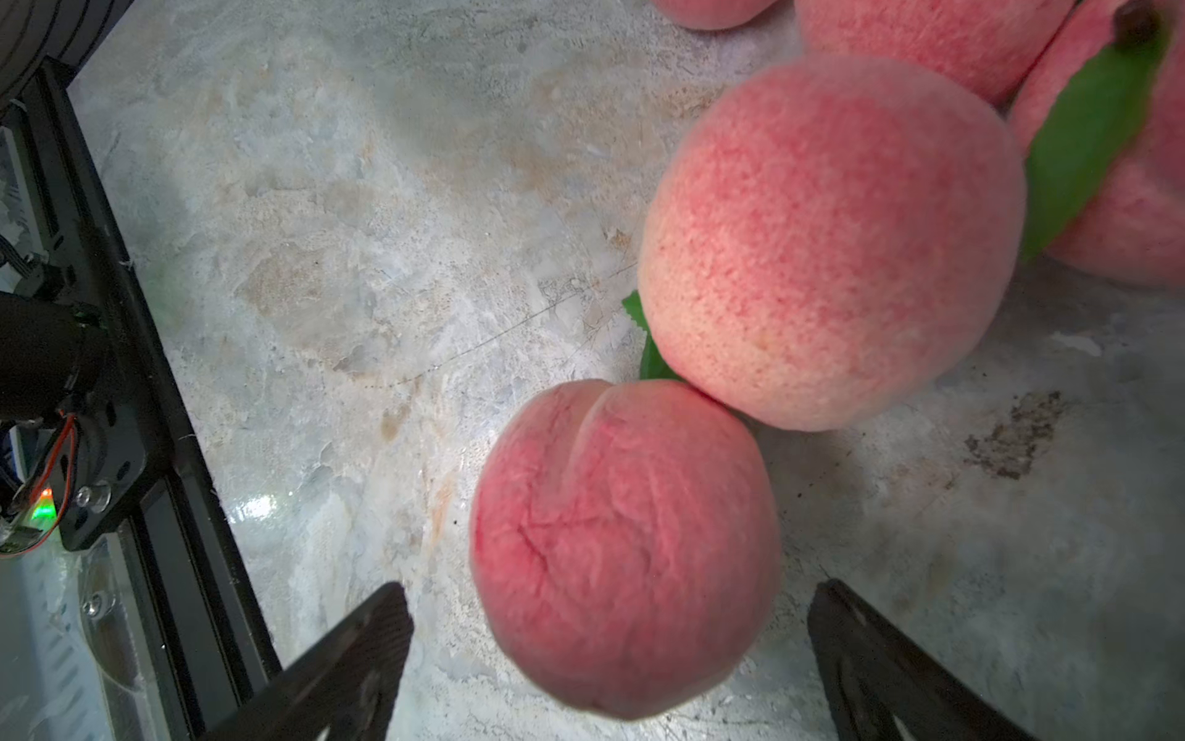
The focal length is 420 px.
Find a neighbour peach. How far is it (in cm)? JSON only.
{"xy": [828, 237], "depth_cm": 6.8}
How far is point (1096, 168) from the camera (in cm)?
8.3
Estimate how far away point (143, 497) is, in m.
0.212
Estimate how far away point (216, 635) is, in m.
0.185
